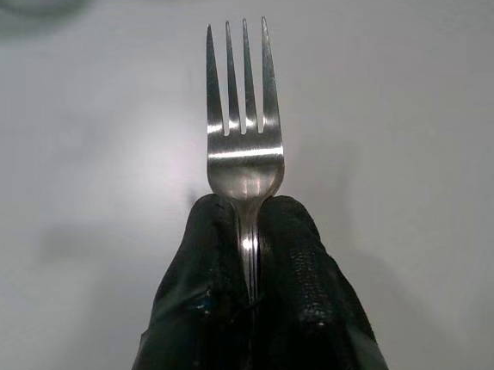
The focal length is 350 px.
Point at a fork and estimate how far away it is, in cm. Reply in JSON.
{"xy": [244, 159], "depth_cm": 10.7}
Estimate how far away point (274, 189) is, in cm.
10.3
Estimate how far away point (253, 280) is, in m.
0.084
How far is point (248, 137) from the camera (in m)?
0.110
